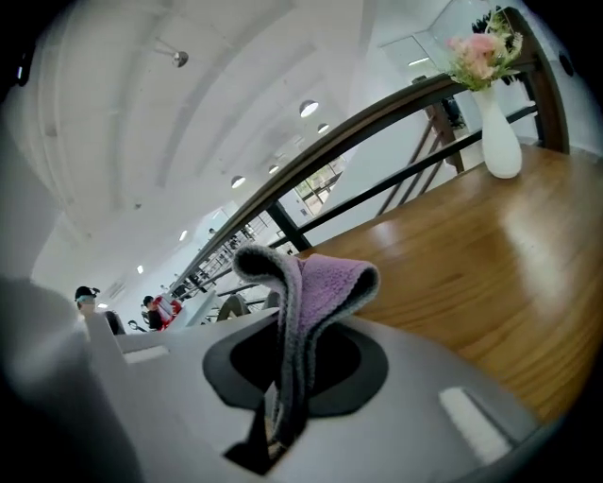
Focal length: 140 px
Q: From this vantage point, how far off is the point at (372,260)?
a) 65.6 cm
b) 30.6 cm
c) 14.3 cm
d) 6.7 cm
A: b
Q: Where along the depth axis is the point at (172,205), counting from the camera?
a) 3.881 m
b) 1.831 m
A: a
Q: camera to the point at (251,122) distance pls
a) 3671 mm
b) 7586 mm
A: a
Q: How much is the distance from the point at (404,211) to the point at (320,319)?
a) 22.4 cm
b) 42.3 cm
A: b
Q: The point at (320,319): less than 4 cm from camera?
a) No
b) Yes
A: a
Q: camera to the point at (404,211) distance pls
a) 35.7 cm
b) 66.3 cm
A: a
